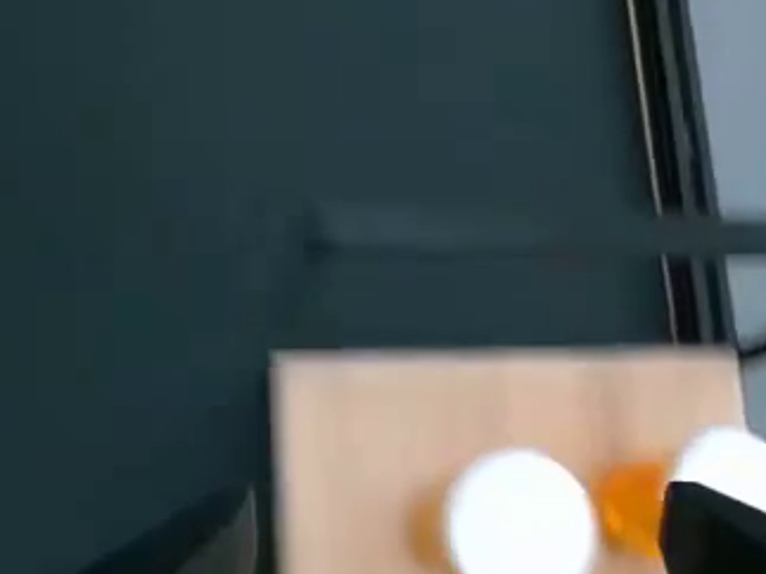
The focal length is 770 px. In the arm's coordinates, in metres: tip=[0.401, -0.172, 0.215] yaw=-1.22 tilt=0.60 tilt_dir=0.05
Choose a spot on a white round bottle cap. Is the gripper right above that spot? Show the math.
White round bottle cap: pixel (518, 532)
Where the gripper would land: (316, 529)
Gap right in the picture ≈ 0.053 m
Gap up in the picture ≈ -0.001 m
Picture right, in the arm's axes = (cos(yaw), sin(yaw)) = (cos(-1.22), sin(-1.22)) = (0.344, -0.939)
Picture up, in the arm's axes = (-sin(yaw), cos(yaw)) = (0.939, 0.344)
Move = gap right × picture right + gap up × picture up = 0.053 × (0.344, -0.939) + (-0.001) × (0.939, 0.344) = (0.017, -0.050) m
Target = tip + move = (0.401, -0.172) + (0.017, -0.050) = (0.418, -0.222) m
Length of the move = √(0.017² + (-0.050)²) = 0.053 m
Lined up (within 0.02 m)? 0.053 ≥ 0.02, so no
